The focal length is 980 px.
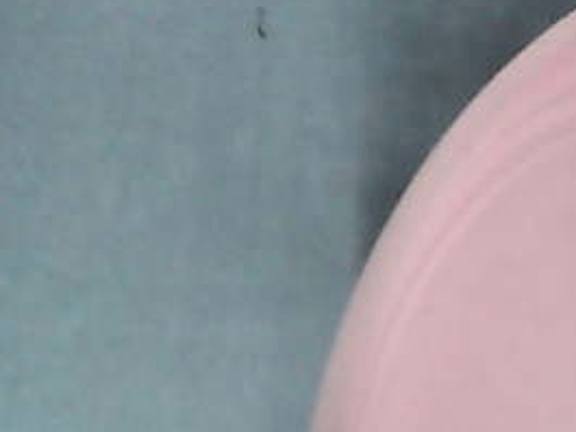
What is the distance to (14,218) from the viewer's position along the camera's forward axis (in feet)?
1.546

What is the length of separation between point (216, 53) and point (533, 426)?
347mm

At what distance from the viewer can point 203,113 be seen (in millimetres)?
477

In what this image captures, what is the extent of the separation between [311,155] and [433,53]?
0.075 meters

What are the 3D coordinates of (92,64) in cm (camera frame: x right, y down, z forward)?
(-9.4, -7.2, 49.2)

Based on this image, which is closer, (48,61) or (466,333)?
(466,333)

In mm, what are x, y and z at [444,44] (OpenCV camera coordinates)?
(73, -80, 474)

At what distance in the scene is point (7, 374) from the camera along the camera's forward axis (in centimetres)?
44.8

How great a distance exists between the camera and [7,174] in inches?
18.84

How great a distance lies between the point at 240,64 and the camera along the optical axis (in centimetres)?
48.3

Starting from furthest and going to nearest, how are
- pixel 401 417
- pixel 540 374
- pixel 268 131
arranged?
pixel 268 131, pixel 540 374, pixel 401 417

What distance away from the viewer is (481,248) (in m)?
0.159

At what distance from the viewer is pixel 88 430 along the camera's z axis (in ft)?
1.428

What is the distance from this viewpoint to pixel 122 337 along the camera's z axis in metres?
0.447

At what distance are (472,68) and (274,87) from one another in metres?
0.093

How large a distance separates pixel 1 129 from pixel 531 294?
1.215ft

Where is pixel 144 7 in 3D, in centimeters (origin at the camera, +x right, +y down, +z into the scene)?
(-6.9, -10.0, 49.8)

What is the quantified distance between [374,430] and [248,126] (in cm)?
34.1

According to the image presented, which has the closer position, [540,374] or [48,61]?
[540,374]

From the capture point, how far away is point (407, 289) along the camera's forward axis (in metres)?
0.146

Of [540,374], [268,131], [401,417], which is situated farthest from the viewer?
[268,131]

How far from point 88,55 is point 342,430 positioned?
391 millimetres
